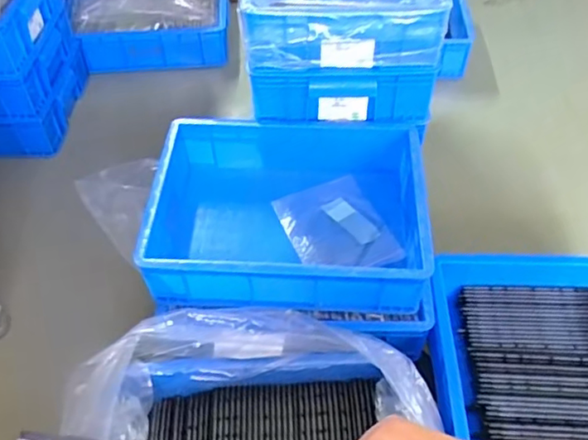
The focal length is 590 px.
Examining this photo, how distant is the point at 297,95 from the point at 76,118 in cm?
62.1

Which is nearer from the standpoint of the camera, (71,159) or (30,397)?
(30,397)

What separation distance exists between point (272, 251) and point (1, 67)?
0.65m

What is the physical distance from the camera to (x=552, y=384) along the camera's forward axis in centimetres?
86.0

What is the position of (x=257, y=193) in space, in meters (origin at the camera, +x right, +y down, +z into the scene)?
(-0.065, -0.047, 1.062)

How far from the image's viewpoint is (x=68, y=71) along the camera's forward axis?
1318 mm

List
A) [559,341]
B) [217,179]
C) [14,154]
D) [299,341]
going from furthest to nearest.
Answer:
[14,154] → [217,179] → [559,341] → [299,341]

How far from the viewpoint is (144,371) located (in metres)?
0.81

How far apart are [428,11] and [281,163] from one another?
354 millimetres

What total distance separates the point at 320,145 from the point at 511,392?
50.4 centimetres

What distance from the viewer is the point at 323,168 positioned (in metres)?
1.06

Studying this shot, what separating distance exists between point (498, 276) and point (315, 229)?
0.32 metres

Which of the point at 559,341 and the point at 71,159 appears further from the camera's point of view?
the point at 71,159

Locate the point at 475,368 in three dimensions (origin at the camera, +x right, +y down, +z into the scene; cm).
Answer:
(27.6, 22.5, 88.9)

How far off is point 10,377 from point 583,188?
3.822 feet

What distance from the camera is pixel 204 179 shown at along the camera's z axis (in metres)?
1.03

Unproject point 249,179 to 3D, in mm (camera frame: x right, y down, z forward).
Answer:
(-79, -74, 1051)

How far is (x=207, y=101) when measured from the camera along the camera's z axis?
4.606 feet

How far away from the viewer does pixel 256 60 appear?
2.989ft

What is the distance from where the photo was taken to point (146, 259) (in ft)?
2.64

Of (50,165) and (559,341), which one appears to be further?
(50,165)

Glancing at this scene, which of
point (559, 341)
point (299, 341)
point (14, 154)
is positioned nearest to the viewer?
point (299, 341)

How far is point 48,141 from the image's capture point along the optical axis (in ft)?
4.07
